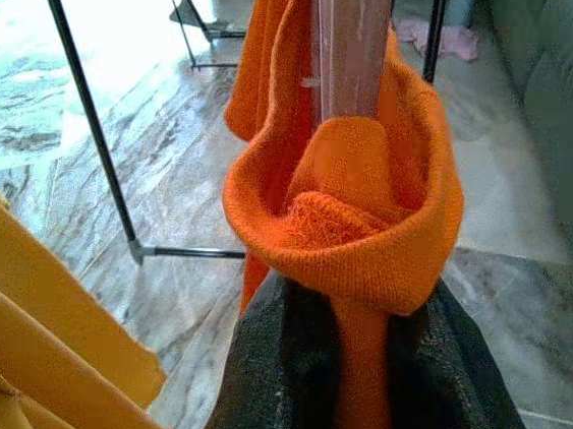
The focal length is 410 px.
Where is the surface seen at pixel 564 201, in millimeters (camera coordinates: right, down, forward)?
(569, -26, 830)

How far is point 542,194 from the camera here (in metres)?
0.913

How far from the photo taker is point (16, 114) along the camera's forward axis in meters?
1.222

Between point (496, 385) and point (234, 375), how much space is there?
1.50 inches

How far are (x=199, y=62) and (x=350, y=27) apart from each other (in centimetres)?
131.1

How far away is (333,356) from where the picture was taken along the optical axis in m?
0.062

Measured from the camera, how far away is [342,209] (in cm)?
6.3

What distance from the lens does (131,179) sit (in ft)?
3.438

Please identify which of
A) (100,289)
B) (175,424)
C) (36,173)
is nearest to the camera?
(175,424)

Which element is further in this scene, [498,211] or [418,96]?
[498,211]

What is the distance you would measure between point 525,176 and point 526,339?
1.253ft

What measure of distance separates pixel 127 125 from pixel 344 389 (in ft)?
3.970

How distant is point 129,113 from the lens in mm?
1181

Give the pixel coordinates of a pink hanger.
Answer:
(355,39)

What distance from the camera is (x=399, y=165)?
69mm

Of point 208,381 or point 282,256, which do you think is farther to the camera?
point 208,381

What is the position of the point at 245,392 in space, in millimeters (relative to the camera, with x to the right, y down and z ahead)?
(-6, 25, 57)

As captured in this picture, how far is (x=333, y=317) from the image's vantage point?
65 millimetres
